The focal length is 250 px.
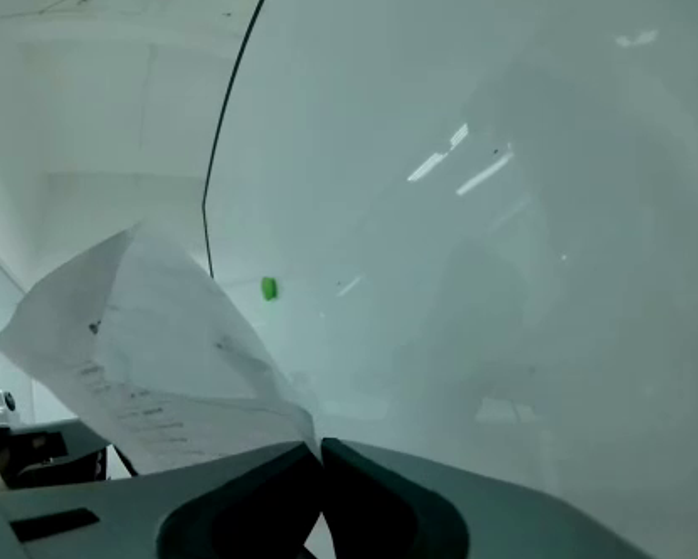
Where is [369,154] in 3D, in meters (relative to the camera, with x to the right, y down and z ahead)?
(0.013, -0.076, 0.150)

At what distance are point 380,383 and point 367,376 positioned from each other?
11mm

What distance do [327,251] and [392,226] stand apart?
0.195ft

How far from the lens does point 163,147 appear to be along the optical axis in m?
2.22

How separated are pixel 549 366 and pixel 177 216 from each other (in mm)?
3265

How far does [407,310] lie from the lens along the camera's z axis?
0.13 m

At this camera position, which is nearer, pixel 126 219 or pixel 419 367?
pixel 419 367

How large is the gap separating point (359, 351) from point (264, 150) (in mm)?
270

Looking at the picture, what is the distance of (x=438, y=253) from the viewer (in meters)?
0.12

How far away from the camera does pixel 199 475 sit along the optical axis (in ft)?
0.17

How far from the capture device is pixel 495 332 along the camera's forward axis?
92 millimetres

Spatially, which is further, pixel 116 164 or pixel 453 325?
pixel 116 164

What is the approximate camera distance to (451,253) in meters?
0.11

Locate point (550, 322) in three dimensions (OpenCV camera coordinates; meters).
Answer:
(0.070, 0.012, 0.076)

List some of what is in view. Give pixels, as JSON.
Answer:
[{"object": "printed sheet", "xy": [143, 351]}]

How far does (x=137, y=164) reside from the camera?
2213 mm

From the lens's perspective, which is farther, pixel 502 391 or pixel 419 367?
pixel 419 367

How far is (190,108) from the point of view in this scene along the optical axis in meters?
1.99
